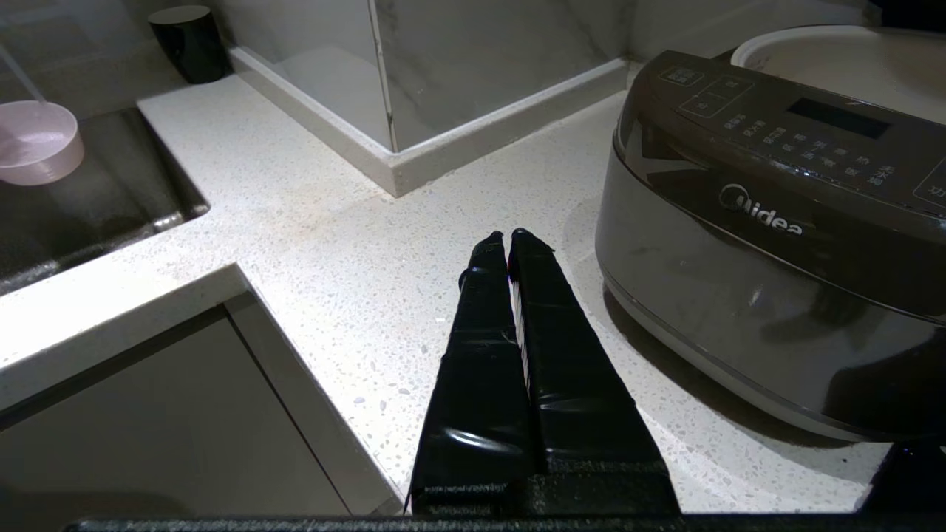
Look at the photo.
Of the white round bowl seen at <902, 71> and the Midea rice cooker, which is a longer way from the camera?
The white round bowl is further.
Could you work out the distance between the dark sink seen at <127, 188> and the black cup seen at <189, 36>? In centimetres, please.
The distance is about 27.8 cm.
